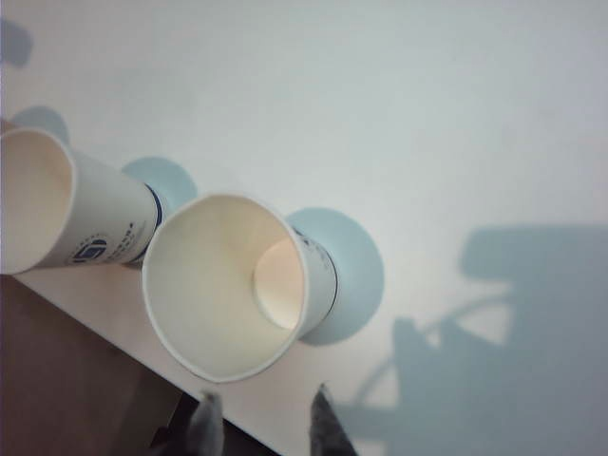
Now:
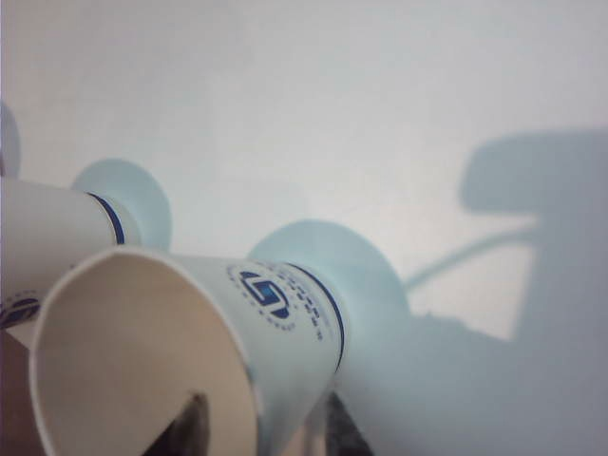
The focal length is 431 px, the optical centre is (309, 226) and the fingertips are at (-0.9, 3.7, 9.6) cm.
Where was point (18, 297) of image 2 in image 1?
[96, 237]
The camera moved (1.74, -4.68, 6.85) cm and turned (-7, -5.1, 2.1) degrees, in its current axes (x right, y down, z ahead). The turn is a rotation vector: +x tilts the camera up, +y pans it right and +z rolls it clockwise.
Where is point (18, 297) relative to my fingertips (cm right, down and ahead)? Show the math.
Match in image 1: (96, 237)
Lens distortion: small
Corrected for the turn = (96, 237) rotated by (7, 5.1, -2.1) degrees = (141, 192)
Parallax in x = 141 − 18 = 123 px
Pixels from centre = 141 − 309 = -168 px
Depth = (focal length × move right − pixels from centre × move ahead) / parallax = (431 × 1.74 − (-168) × 6.85) / 123 = (749.94 − (-1150.8)) / 123 = 1900.74 / 123 = 15.5 cm
Right of the camera = (x − centre x) × depth / focal length = (18 − 309) × 15.5 / 431 = -10.5 cm
Down from the camera = (y − centre y) × depth / focal length = (297 − 226) × 15.5 / 431 = 2.6 cm
From the fingertips = (right, down, depth) − fingertips = (-10.5, 2.6, 15.5) − (-0.9, 3.7, 9.6) = (-9.6, -1.1, 5.9) cm
Between the fingers? no
